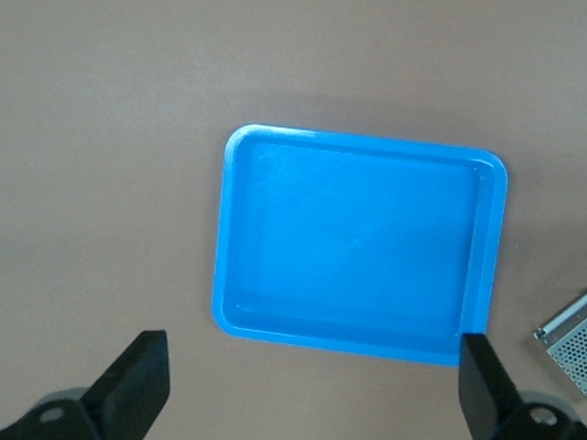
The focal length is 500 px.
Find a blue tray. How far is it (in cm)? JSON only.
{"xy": [359, 241], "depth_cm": 61.8}
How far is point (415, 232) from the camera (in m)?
0.614
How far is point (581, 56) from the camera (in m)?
0.585
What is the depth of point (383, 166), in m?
0.608
